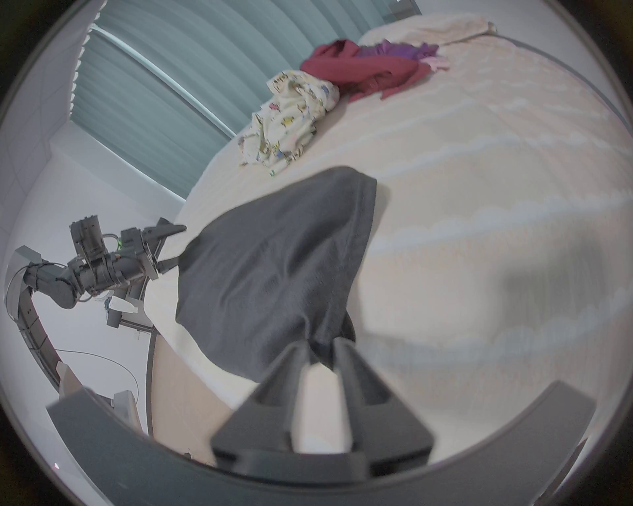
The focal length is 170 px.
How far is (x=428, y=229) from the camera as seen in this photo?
0.348 ft

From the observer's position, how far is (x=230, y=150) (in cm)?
86.0

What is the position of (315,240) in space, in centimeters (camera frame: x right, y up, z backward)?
(-0.1, 1.2, -15.9)

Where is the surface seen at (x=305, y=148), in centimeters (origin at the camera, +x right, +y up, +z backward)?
(-1.8, 18.3, -26.8)

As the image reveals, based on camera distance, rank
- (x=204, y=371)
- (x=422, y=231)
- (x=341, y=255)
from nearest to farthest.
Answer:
(x=422, y=231) → (x=341, y=255) → (x=204, y=371)

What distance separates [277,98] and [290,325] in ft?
1.50

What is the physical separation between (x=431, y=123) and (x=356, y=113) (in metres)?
0.14

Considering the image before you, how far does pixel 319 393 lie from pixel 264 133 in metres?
0.39

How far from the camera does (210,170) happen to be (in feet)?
3.34

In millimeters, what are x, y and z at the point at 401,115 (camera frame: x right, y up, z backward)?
(112, 182, -172)

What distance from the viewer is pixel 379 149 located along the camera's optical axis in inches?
6.52

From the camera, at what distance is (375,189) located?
5.80 inches

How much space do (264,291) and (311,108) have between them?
0.28 m

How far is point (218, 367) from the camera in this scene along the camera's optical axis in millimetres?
173

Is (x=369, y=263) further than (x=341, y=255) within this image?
No

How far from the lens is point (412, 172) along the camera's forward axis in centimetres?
13.1

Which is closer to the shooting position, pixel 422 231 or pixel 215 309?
pixel 422 231

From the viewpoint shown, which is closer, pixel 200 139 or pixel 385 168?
pixel 385 168

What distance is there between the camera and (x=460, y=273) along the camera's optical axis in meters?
0.08

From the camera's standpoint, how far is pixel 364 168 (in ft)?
0.55

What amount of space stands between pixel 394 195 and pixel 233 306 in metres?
0.21

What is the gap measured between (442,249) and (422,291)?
3.1cm

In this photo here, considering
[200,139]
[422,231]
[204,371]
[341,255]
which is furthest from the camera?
[200,139]
